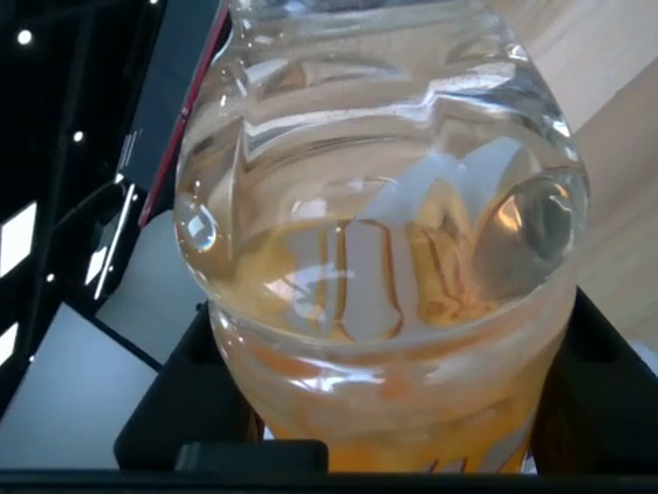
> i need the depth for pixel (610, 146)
approx. 0.37 m
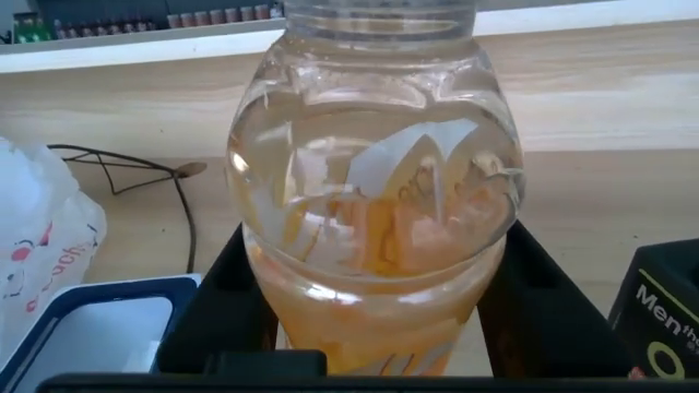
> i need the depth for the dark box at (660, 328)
approx. 0.15 m
